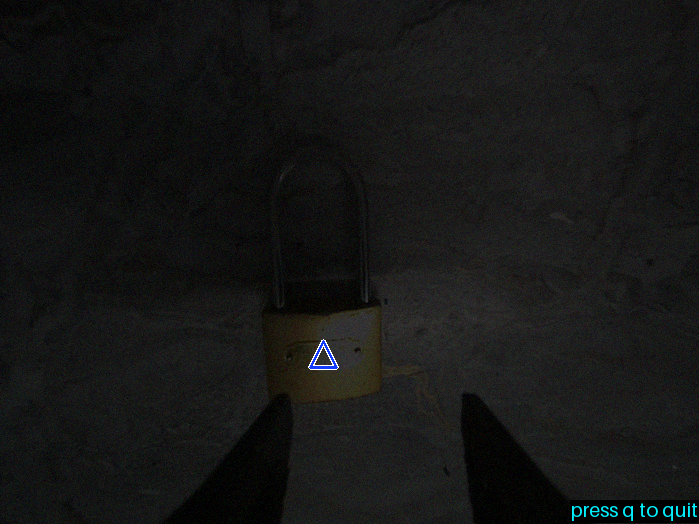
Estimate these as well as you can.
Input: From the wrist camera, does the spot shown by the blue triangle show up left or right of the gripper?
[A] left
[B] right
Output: [A] left
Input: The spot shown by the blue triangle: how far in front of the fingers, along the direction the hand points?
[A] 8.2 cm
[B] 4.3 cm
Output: [B] 4.3 cm
